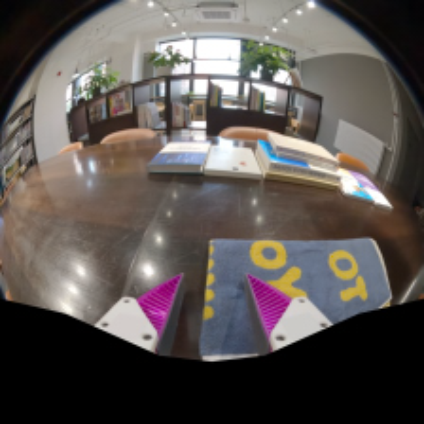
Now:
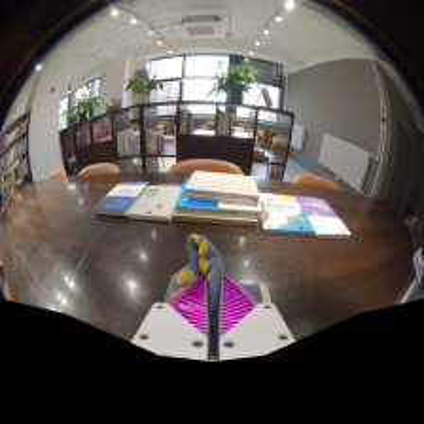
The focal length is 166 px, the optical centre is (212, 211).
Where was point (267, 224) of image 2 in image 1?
[345, 189]
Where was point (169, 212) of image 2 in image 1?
[258, 170]
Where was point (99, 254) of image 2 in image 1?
[182, 220]
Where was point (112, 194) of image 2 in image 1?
[168, 150]
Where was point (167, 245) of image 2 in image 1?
[275, 203]
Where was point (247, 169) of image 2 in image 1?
hidden
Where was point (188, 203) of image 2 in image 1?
[280, 161]
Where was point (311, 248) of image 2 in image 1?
[376, 214]
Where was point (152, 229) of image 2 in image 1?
[246, 188]
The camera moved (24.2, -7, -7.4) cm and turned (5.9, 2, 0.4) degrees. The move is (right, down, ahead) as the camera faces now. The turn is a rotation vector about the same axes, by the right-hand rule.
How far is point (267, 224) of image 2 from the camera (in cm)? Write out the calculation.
Match in image 1: (345, 189)
Lens distortion: too large to triangulate
Depth by eye ≈ 49.6 cm
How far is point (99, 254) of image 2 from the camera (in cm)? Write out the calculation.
Match in image 1: (182, 220)
Lens distortion: too large to triangulate
Depth by eye ≈ 35.9 cm
